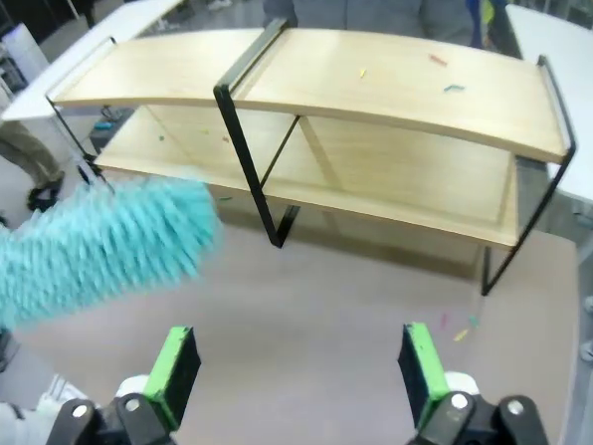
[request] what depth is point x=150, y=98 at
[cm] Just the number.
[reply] 46.1
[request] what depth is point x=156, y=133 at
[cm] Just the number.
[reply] 70.2
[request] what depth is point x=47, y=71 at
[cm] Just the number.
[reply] 156.1
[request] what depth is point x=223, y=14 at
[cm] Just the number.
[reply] 346.0
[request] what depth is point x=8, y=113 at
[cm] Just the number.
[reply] 138.3
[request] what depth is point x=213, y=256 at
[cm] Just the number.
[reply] 70.0
